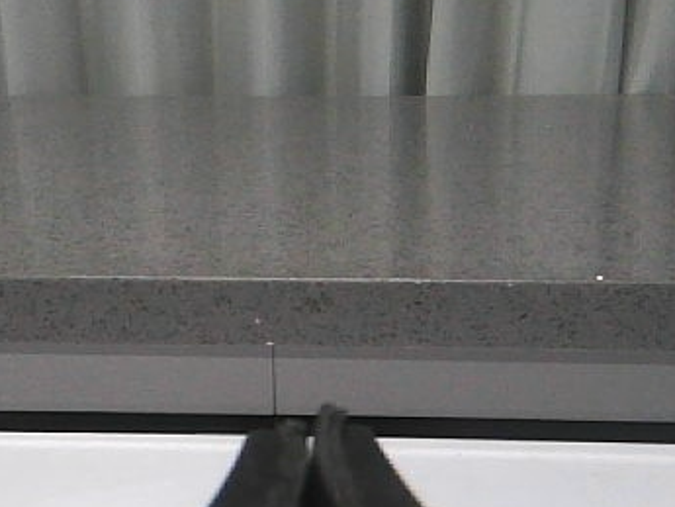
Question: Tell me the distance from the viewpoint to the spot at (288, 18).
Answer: 110.2 centimeters

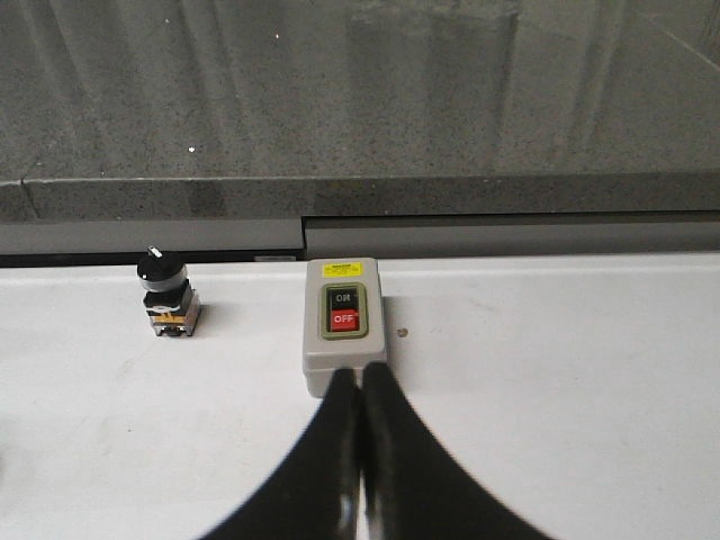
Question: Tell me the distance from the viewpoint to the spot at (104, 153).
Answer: 48.6 centimeters

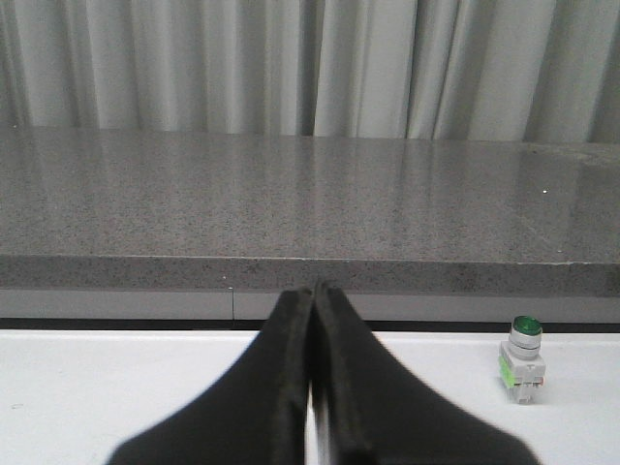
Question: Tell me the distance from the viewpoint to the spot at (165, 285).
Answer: 53.2 centimeters

